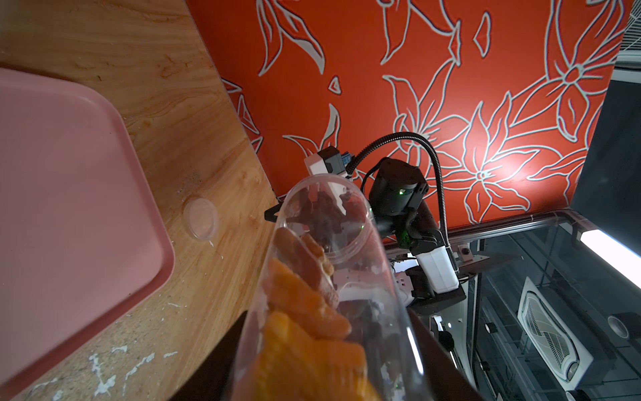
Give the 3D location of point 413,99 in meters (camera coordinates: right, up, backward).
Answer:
(0.244, 0.240, -0.611)

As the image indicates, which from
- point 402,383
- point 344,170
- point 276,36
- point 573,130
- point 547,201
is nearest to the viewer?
point 402,383

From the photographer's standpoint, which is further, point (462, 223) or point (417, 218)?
point (462, 223)

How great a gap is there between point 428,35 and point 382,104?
0.573ft

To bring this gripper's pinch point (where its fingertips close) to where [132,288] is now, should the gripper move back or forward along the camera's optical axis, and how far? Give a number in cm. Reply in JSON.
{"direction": "forward", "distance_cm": 15.0}

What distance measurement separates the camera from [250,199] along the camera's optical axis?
54.0cm

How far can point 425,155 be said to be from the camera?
0.692m

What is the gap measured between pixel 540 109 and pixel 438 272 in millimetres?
526

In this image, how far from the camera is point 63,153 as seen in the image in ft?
0.694

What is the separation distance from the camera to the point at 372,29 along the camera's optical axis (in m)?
0.536

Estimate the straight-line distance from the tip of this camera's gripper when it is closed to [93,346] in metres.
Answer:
0.253

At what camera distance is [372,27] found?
1.752 feet

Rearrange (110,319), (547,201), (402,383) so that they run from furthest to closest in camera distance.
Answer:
(547,201), (110,319), (402,383)

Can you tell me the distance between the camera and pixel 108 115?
0.255 meters

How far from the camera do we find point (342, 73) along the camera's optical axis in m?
0.587

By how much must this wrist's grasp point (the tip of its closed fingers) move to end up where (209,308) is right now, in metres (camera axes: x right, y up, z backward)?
(-0.177, -0.115, -0.249)

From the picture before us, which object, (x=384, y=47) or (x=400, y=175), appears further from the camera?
(x=384, y=47)

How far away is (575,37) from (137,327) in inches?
37.98

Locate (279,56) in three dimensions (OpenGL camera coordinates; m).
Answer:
(-0.114, 0.330, -0.575)

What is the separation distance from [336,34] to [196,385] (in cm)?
63.8

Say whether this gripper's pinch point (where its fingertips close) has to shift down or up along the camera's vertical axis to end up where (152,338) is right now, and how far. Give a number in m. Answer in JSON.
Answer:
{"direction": "down", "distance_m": 0.104}

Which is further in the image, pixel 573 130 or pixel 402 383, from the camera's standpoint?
pixel 573 130

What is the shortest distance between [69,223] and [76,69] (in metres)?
0.158

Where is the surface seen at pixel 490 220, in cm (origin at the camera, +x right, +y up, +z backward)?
(59.7, -8.7, -80.5)

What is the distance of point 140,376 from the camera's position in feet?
0.774

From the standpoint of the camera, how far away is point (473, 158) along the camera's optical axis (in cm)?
68.9

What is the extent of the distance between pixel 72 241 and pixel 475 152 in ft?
2.791
